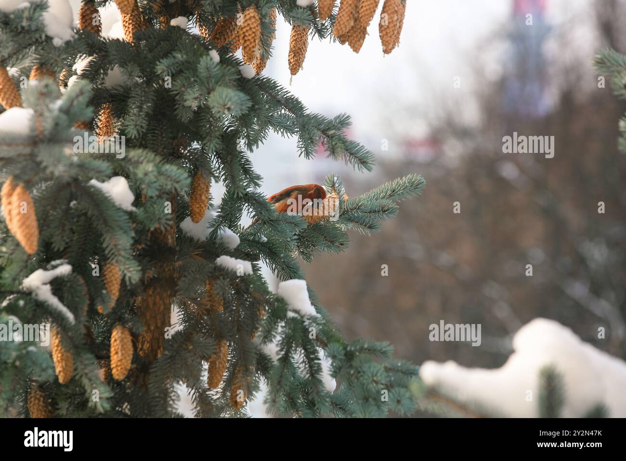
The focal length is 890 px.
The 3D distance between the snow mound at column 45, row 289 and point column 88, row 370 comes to 0.13 meters.
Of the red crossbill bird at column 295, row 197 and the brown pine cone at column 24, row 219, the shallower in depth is the brown pine cone.
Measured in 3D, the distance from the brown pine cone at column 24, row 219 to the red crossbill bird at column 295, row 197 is 0.61 meters.
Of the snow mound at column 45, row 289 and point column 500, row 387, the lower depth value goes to point column 500, row 387.
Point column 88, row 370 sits 1.28 meters from the camera.
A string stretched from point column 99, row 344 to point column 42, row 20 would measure 0.53 meters.
